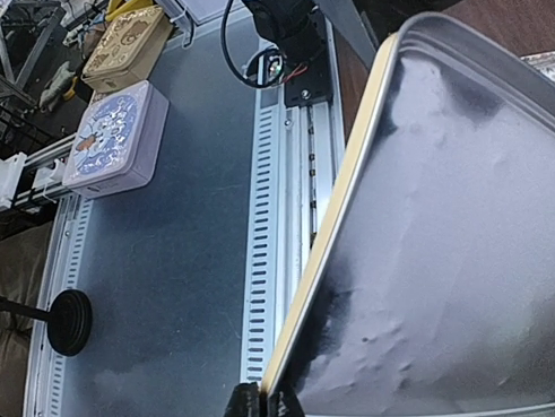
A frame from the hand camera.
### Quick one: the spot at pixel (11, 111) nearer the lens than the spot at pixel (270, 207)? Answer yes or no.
No

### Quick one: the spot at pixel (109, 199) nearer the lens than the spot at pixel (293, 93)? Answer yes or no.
No

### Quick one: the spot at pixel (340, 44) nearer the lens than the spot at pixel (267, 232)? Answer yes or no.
No

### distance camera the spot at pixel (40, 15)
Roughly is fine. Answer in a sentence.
In camera coordinates, the spot at pixel (40, 15) has a depth of 123 in.

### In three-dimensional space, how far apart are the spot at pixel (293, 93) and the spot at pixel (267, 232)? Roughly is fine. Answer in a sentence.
The distance from the spot at pixel (293, 93) to the spot at pixel (267, 232) is 8 in.

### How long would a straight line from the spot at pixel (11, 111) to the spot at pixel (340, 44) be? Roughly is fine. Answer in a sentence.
Taking depth into account, the spot at pixel (11, 111) and the spot at pixel (340, 44) are 123 in apart.

